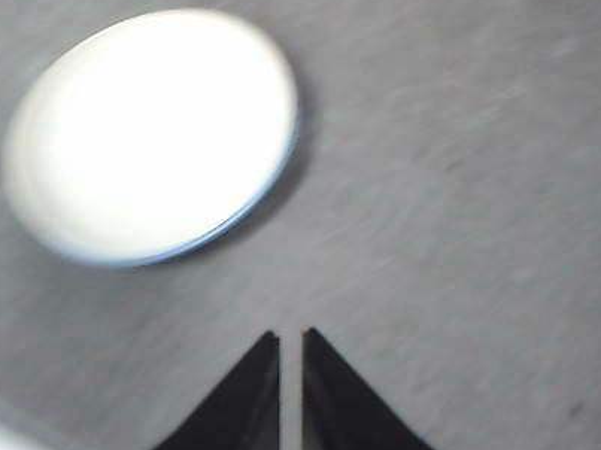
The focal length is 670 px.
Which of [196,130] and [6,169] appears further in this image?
[6,169]

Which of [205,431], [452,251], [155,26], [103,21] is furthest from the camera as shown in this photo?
[103,21]

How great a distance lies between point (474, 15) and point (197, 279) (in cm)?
28.5

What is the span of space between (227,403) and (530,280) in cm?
33.8

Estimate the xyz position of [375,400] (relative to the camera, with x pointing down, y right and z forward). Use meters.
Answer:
(0.025, 0.011, 0.097)

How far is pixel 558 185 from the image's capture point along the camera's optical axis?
1.398 feet

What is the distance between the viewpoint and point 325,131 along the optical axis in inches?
18.86

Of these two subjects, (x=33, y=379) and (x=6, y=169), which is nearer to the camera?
(x=33, y=379)

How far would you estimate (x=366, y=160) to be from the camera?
0.46 m

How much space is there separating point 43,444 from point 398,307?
0.23 metres

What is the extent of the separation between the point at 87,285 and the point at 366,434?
0.40 meters

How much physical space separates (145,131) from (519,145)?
0.27m

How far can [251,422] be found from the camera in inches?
3.51

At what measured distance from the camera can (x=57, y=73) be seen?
0.51 metres

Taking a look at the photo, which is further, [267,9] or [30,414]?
[267,9]

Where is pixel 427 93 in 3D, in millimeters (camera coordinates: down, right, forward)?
(-94, 91, 478)

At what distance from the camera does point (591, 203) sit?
41.7cm

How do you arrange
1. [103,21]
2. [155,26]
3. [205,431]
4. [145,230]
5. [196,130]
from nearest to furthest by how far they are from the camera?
[205,431] → [145,230] → [196,130] → [155,26] → [103,21]

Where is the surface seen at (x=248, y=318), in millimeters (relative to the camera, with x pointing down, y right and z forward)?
(58, -33, 423)

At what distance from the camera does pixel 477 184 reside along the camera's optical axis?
437mm

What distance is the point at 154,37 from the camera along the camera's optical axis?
52.2 centimetres

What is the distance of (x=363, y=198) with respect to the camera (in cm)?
44.7

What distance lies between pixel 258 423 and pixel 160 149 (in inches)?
16.37
